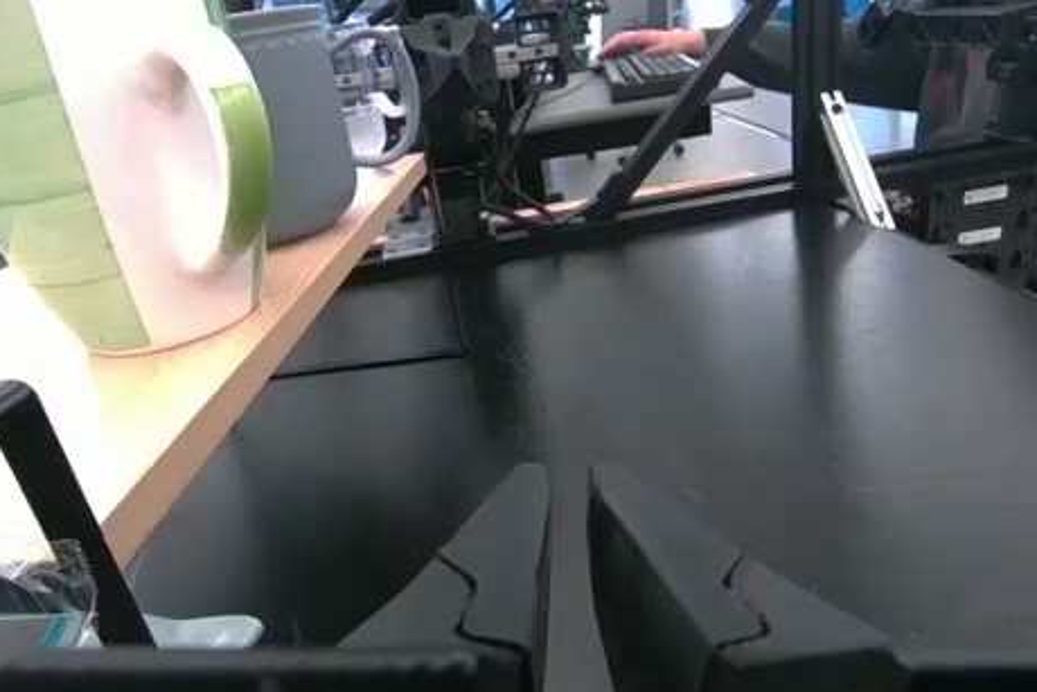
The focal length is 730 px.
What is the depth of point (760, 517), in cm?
32.4
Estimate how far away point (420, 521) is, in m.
0.362
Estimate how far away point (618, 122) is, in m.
1.081
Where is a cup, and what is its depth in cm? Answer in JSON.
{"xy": [77, 84], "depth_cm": 16.9}
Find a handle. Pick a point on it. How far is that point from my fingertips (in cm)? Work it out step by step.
Where the fingertips would meet: pixel (570, 503), depth ≈ 11.0 cm
Handle: pixel (204, 61), depth ≈ 16.8 cm
Forward = object depth - fingertip depth = 16.8 - 11.0 = 5.8 cm
Right of the fingertips ≈ -7.9 cm
Down from the fingertips ≈ -9.2 cm
Straight-line distance = sqrt(forward^2 + right^2 + down^2) = sqrt(5.8^2 + (-7.9)^2 + (-9.2)^2) = 13.4 cm
